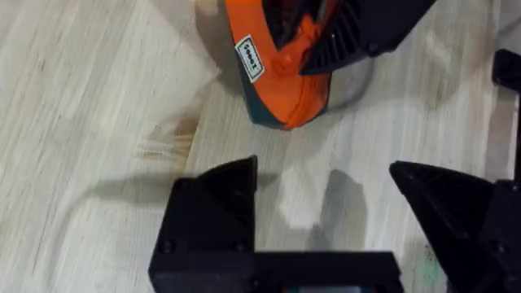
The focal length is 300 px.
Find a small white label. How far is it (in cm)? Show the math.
Position in the image: (245, 47)
Opposite edges: (242, 40), (259, 77)
Size in pixels = sqrt((259 - 242)^2 + (77 - 40)^2) = 41 px
Actual size ≈ 3.8 cm
Depth = focal length * actual size / size in pixels = 300 * 3.8 / 41 = 27.8 cm
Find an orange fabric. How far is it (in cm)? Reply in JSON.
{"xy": [291, 93], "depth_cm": 24.2}
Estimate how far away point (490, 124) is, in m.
0.347
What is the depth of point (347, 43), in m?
0.179
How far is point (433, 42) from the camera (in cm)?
35.5
